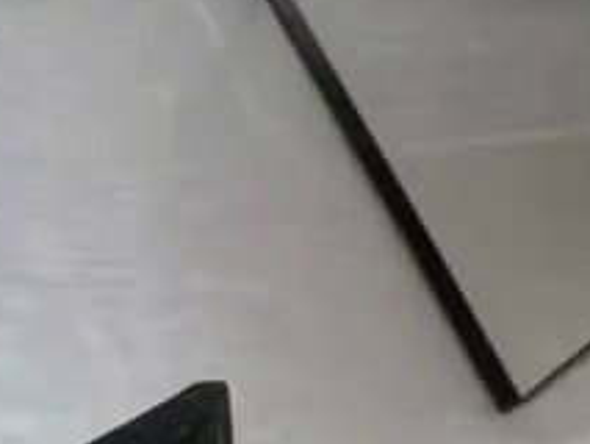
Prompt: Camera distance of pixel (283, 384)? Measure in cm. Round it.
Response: 26 cm

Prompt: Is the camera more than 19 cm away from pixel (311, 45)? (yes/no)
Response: yes

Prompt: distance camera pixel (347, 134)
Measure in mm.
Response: 333 mm

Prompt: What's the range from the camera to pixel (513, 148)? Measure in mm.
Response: 365 mm

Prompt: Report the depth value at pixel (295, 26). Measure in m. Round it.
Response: 0.35 m

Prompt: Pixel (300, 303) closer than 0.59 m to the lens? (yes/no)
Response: yes

